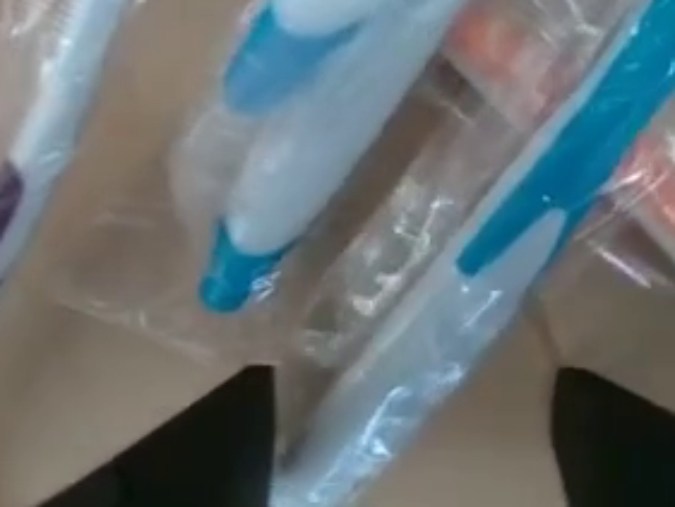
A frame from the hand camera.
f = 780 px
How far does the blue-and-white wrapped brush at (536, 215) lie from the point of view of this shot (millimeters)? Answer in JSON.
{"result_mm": 85}
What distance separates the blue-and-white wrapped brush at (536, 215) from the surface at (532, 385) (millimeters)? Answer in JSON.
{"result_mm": 25}
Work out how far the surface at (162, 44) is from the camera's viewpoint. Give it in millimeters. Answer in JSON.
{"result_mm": 96}
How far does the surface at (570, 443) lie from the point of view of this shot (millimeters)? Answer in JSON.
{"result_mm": 97}
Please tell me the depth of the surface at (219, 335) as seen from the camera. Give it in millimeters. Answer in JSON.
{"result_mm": 103}
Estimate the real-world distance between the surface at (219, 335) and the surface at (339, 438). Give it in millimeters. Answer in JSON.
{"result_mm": 21}
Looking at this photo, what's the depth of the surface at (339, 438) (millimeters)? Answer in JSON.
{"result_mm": 99}
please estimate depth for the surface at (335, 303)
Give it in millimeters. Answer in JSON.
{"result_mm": 98}
